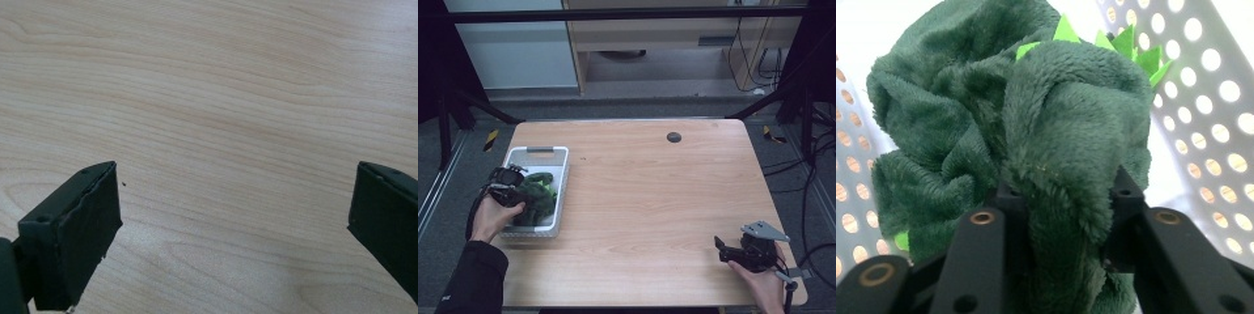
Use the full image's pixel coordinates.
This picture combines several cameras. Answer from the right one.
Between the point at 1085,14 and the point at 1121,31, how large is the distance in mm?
30

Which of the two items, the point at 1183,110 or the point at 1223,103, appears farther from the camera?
the point at 1183,110

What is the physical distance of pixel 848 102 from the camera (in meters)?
0.148

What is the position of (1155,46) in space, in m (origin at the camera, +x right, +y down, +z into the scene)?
(0.053, -0.053, 0.140)

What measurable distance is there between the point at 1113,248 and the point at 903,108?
111 mm

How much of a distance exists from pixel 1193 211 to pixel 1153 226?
4.41 inches

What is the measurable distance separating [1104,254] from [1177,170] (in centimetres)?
10.8

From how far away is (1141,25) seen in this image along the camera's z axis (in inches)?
5.63

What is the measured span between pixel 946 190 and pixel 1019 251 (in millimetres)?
53

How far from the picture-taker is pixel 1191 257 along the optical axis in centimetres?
5.9

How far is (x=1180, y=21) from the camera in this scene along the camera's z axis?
0.120 meters

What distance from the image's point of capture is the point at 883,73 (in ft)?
0.423

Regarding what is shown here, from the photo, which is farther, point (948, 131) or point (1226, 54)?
point (948, 131)

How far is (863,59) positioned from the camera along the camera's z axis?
16.8cm

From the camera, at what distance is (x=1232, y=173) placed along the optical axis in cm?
12.9

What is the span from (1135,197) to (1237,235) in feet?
0.336

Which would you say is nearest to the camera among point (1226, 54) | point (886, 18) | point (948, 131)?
point (1226, 54)

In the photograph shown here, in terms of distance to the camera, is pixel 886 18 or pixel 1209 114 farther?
pixel 886 18

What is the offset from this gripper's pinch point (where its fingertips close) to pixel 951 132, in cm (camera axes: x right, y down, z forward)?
(-4.6, -1.9, 1.4)

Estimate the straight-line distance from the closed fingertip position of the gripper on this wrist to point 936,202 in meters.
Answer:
0.049

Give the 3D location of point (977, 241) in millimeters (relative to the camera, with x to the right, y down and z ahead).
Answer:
(-15, 19, 63)

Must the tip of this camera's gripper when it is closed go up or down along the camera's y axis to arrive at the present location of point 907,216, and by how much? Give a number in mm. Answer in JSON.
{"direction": "down", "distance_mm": 19}

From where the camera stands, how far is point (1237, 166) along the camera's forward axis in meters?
0.125

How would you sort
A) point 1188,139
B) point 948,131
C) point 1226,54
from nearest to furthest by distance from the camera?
point 1226,54, point 948,131, point 1188,139

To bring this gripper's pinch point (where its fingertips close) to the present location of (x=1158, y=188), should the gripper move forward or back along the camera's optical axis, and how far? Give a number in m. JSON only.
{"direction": "forward", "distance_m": 0.052}

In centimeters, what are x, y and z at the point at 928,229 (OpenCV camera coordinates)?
(-4.3, 2.7, 10.1)

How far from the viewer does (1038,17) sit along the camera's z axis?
11.3cm
